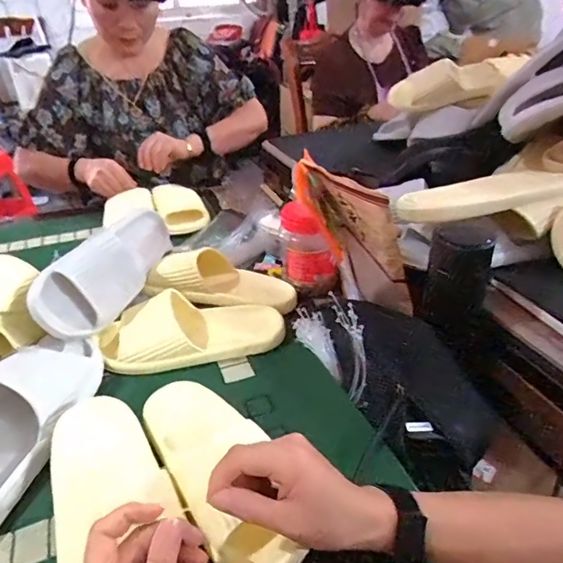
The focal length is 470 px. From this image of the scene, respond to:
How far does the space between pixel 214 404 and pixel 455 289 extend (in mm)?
321

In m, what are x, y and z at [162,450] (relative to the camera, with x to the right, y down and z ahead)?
(-0.122, 0.172, 0.478)

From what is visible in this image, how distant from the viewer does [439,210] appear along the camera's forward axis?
20.80 inches

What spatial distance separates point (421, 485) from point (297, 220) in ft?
1.282

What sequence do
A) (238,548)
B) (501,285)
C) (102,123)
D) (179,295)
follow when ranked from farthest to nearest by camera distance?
(102,123) → (179,295) → (501,285) → (238,548)

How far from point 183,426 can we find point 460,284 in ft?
1.201

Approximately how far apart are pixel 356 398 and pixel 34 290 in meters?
0.402

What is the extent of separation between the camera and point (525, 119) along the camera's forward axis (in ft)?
2.072

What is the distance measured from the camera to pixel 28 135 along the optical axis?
1070 millimetres

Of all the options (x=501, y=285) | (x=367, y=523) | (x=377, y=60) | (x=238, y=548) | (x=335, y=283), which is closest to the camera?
(x=367, y=523)

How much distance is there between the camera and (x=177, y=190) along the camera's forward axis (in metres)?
1.028

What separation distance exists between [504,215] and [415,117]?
0.553m

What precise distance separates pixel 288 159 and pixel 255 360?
0.572 m

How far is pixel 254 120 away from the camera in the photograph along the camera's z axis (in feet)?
4.019

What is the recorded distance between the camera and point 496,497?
1.268ft

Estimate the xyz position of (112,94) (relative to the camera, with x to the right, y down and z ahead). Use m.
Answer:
(-0.398, -0.441, 1.104)

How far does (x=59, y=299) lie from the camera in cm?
58.6

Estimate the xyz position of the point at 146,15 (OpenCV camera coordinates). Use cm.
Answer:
(-27.6, -54.3, 95.5)

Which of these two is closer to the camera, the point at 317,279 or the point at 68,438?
the point at 68,438

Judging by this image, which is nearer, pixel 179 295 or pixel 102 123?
pixel 179 295

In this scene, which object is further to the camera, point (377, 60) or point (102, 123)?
point (377, 60)

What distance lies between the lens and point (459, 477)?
452 millimetres

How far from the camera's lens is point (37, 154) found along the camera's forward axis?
43.15 inches
